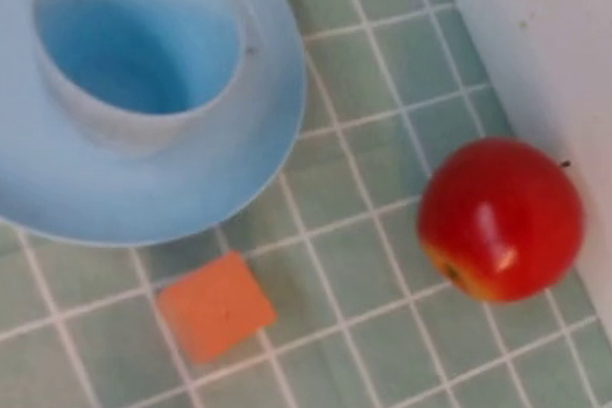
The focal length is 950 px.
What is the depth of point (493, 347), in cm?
50.6
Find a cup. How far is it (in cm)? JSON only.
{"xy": [140, 22], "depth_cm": 40.8}
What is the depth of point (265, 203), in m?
0.464
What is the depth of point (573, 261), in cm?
48.2
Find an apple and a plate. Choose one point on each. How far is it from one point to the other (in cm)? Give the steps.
Apple: pixel (499, 212), depth ≈ 44.9 cm
Plate: pixel (29, 168), depth ≈ 41.4 cm
Gap across the image ≈ 20.7 cm
Depth gap = 44.9 - 41.4 = 3.5 cm
Distance = sqrt(gap across the image^2 + depth gap^2) = sqrt(20.7^2 + 3.5^2) = 21.0 cm
